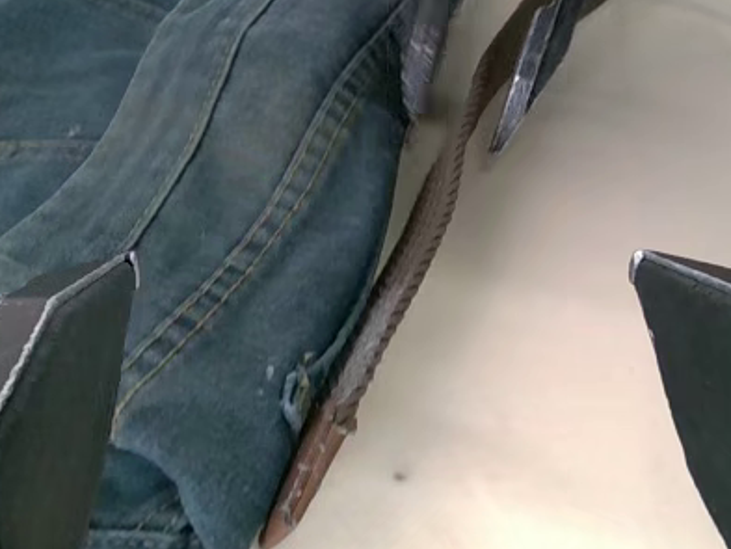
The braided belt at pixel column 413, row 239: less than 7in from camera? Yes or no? no
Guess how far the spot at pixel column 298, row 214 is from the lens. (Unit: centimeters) 22.8cm
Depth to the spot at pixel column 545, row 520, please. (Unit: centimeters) 18.3cm
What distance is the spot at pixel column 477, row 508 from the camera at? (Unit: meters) 0.186m
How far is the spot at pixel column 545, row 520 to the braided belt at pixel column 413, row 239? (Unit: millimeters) 93mm
